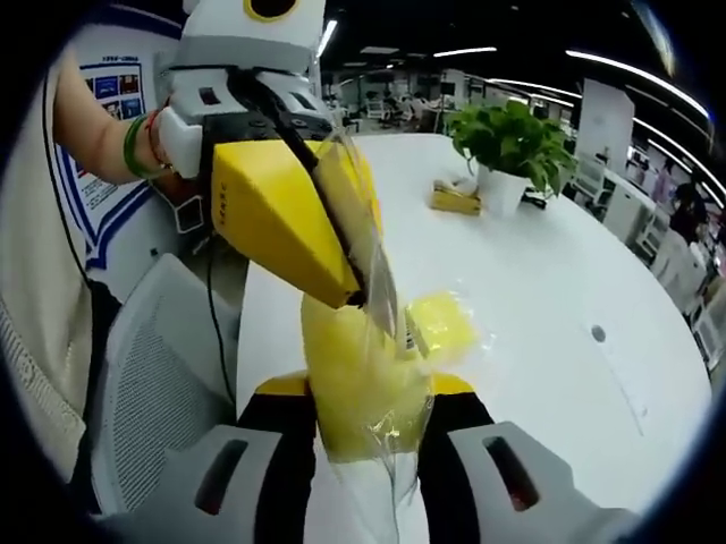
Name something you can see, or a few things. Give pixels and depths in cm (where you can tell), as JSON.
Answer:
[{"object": "grey mesh chair", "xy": [159, 374]}, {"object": "clear plastic bag", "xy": [365, 397]}, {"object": "small yellow box", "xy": [454, 198], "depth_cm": 57.2}, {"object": "potted plant", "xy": [511, 147], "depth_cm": 40.8}]

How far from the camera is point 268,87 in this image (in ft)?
0.263

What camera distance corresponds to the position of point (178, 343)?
0.726 ft

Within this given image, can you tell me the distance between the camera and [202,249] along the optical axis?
1771mm

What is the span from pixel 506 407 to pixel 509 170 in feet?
1.757

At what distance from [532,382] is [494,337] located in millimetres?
96

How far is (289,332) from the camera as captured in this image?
340 millimetres

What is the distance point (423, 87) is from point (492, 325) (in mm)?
5878

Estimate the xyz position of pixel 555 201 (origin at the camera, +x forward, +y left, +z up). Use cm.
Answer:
(70.3, -75.6, 26.6)

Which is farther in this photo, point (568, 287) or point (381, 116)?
point (381, 116)

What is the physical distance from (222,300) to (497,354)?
0.434 metres

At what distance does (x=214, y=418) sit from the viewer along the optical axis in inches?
8.30

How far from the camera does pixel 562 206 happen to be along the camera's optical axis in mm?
669

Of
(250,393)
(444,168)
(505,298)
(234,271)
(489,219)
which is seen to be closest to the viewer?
(250,393)

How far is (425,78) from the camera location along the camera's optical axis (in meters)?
4.073

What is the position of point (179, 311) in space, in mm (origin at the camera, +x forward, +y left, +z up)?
(245, 247, -58)

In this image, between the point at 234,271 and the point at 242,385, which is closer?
the point at 242,385

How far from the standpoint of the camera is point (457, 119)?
0.540 m
